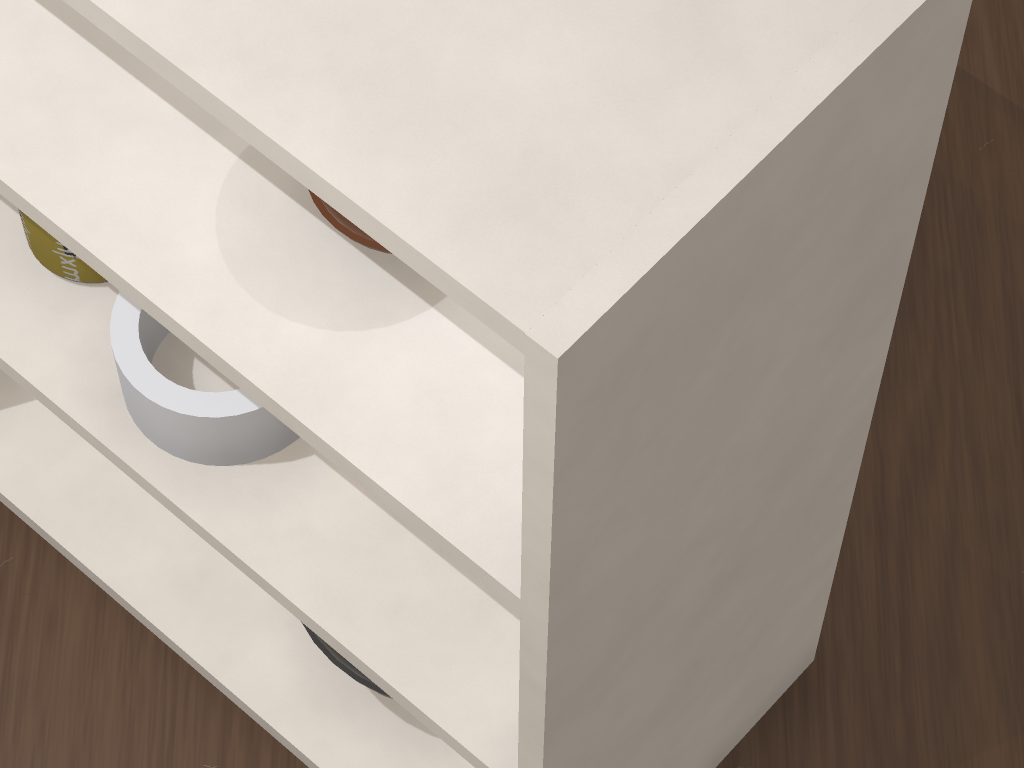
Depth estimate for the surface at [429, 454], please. 1.10 m
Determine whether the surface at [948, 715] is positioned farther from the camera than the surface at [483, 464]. Yes
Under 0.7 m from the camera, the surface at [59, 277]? No
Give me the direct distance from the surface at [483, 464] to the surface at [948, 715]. 0.49 m
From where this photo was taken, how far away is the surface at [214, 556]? 1.53 m
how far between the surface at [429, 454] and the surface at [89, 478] 0.50 m
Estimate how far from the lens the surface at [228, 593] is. 1.52 m
